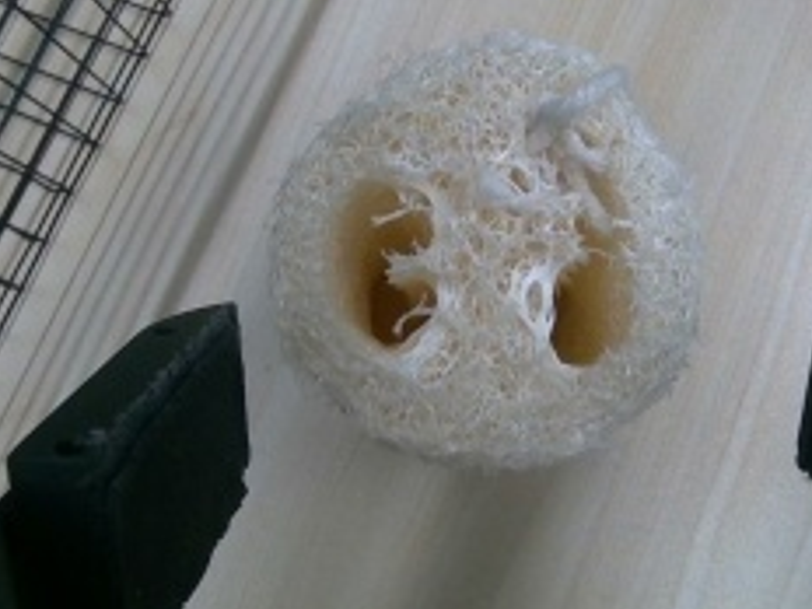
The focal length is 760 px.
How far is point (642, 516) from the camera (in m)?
0.17
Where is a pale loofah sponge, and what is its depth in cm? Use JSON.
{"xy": [488, 250], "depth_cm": 10.5}
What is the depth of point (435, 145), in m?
0.10
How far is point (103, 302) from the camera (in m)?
0.19
